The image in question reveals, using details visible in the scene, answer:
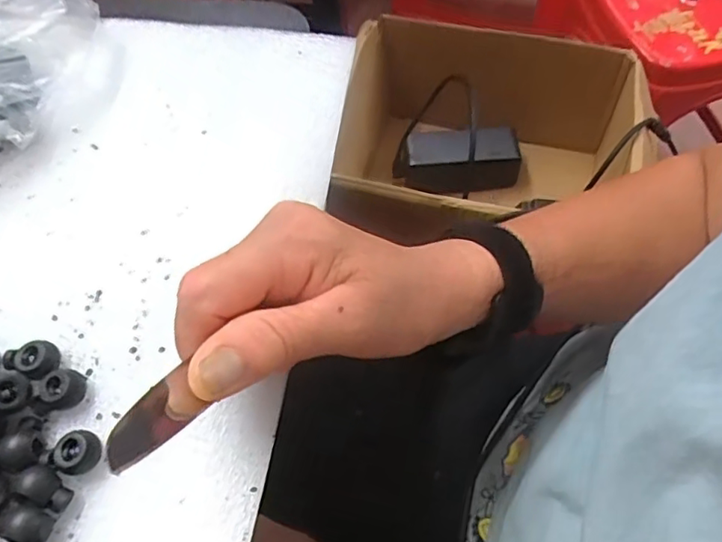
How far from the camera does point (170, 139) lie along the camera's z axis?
0.329 metres

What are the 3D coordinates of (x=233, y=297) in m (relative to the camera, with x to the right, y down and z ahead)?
(-0.046, 0.010, 0.217)

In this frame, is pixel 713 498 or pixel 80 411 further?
pixel 80 411

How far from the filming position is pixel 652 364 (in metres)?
0.223

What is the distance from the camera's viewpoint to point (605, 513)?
0.745 ft

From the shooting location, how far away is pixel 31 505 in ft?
0.787

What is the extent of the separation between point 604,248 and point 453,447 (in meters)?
0.200

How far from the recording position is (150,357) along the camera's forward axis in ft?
0.898

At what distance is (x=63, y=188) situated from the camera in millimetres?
324

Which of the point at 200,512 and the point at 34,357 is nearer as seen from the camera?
the point at 200,512

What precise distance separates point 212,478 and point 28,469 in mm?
72

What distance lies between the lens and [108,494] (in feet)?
0.819

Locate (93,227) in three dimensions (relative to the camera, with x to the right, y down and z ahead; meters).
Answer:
(-0.137, -0.022, 0.308)

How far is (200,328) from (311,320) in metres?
0.041

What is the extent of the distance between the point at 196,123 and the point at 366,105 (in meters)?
0.331

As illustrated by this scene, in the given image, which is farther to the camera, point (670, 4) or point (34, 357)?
point (670, 4)

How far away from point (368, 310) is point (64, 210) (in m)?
0.191

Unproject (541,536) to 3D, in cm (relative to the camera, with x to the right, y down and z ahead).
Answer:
(9.0, 13.2, 28.3)

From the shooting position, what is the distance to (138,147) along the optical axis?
1.079ft

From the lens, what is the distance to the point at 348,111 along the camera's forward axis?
63.7cm

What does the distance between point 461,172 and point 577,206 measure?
0.339 meters

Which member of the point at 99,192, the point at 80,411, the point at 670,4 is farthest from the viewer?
the point at 670,4

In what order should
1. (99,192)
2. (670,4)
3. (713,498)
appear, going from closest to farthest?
(713,498) → (99,192) → (670,4)
